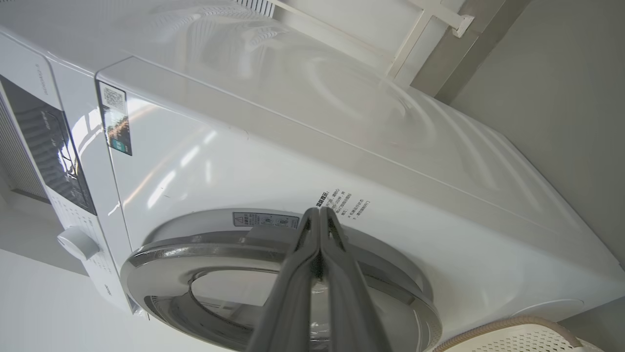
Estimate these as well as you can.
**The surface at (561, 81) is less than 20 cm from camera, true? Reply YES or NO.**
NO

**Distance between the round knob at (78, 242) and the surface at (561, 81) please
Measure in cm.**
As the crow flies, the round knob at (78, 242) to the surface at (561, 81) is 101.2 cm.

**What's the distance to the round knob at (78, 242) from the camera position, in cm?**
From the viewpoint of this photo, the round knob at (78, 242) is 33.2 cm away.

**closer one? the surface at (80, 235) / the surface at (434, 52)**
For the surface at (80, 235) versus the surface at (434, 52), closer to the camera is the surface at (80, 235).

